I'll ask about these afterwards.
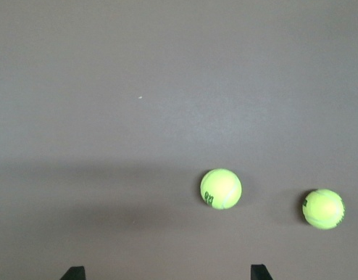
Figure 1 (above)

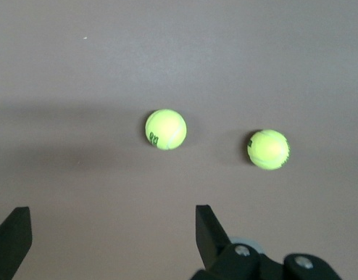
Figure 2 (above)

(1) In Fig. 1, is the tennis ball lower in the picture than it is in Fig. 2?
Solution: Yes
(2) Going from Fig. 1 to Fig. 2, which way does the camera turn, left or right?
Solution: Right
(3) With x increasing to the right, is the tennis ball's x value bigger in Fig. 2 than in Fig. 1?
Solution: No
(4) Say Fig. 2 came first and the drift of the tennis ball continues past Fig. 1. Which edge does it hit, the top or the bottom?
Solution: The bottom
